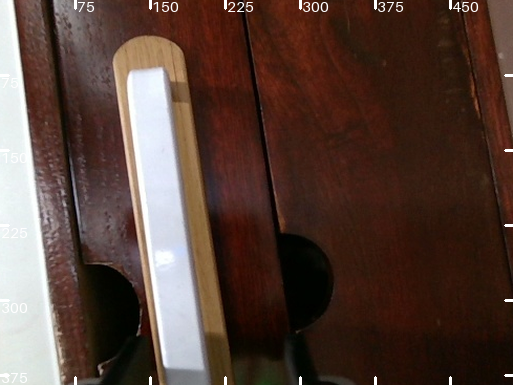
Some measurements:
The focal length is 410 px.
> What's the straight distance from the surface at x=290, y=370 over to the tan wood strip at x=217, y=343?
Roughly 3.3 centimetres
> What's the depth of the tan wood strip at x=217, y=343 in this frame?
Roughly 15.4 centimetres
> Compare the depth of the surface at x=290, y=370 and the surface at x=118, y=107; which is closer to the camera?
The surface at x=290, y=370
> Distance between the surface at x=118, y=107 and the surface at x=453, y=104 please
Roughly 14.2 centimetres
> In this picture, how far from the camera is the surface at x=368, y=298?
Roughly 17.1 centimetres
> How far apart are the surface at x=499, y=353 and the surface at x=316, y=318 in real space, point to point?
Roughly 8.1 centimetres
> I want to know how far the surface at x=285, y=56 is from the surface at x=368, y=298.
Roughly 10.8 centimetres
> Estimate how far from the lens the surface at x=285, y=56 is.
Roughly 17.5 centimetres
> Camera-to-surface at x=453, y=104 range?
Roughly 18.1 centimetres
